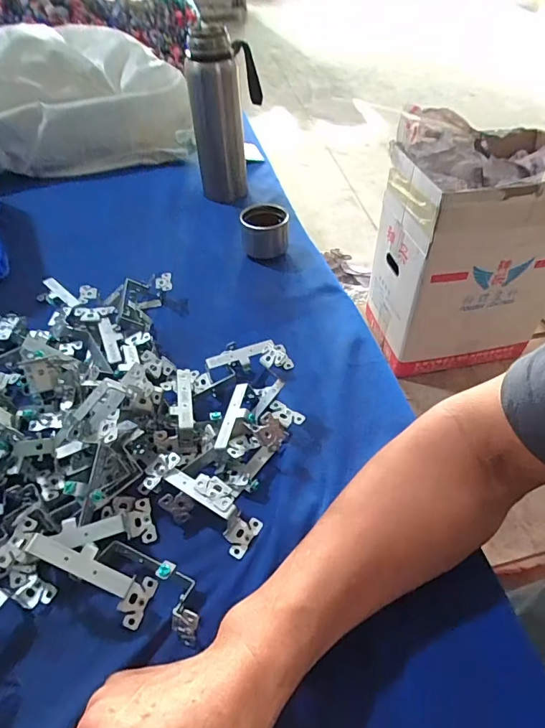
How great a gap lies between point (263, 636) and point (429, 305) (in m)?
0.951

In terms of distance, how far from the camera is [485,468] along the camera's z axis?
0.301m

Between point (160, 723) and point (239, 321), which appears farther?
point (239, 321)

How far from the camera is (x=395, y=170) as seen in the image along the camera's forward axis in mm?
1037

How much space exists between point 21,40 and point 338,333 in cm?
71.3

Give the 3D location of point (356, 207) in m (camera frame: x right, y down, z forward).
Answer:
(0.428, -0.802, 2.241)

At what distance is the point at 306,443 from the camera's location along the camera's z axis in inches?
15.58

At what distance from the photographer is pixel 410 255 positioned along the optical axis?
1030 millimetres

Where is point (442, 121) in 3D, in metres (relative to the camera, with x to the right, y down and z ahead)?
(0.402, -0.574, 1.039)

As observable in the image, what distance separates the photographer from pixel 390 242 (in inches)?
44.38

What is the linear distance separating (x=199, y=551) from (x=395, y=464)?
16.2cm

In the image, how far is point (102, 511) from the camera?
33.1 cm

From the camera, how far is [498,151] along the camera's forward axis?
1.062 m

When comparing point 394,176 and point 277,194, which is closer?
point 277,194

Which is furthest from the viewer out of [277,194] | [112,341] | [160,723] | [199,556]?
[277,194]

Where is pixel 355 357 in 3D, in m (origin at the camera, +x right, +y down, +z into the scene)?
(0.087, -0.006, 0.463)

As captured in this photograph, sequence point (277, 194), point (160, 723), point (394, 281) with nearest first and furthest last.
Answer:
point (160, 723) → point (277, 194) → point (394, 281)

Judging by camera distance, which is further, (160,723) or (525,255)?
(525,255)

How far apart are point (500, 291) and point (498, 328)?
148 millimetres

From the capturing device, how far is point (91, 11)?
1279mm

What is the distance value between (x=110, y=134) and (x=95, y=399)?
60.8 centimetres

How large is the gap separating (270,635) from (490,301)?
1034 millimetres

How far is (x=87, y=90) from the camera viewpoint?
750mm
